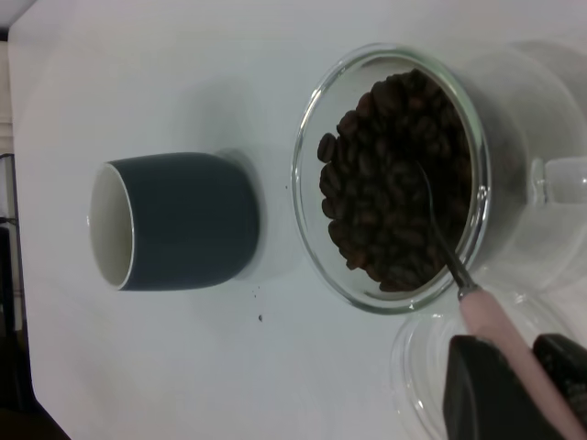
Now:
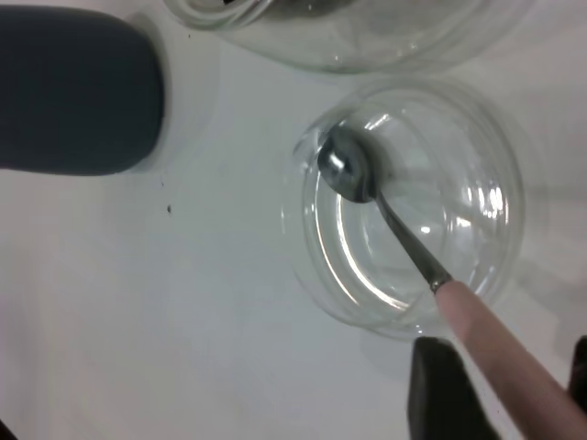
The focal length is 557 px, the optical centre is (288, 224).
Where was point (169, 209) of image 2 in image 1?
[260, 318]
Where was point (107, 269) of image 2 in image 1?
[196, 349]
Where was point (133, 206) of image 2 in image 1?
[225, 304]
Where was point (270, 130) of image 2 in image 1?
hidden
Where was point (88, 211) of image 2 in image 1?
[179, 294]
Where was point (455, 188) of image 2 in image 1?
hidden
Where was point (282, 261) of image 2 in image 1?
[369, 393]
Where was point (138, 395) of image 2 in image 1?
out of view
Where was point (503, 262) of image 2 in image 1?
out of view
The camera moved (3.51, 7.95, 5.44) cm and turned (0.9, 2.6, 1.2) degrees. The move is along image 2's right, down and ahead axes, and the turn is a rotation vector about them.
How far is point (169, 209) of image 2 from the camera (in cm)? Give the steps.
In image 1: (260, 318)
Lens distortion: small
With the camera's turn undone = (260, 318) rotated by (-0.9, -2.6, -1.2) degrees = (237, 328)
Shift in y = 328 - 209 = 119 px
Pixels from centre = 328 - 224 = 104 px
Depth = (focal length * move down - pixels from centre * move ahead) / shift = (557 * 7.95 - 104 * 5.44) / 119 = (4428.15 - 565.76) / 119 = 3862.39 / 119 = 32.5 cm
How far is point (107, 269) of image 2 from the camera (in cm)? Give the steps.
In image 1: (196, 349)
Lens distortion: small
With the camera's turn undone = (196, 349) rotated by (-0.9, -2.6, -1.2) degrees = (172, 362)
Shift in y = 362 - 269 = 93 px
Pixels from centre = 362 - 224 = 138 px
Depth = (focal length * move down - pixels from centre * move ahead) / shift = (557 * 7.95 - 138 * 5.44) / 93 = (4428.15 - 750.72) / 93 = 3677.43 / 93 = 39.5 cm
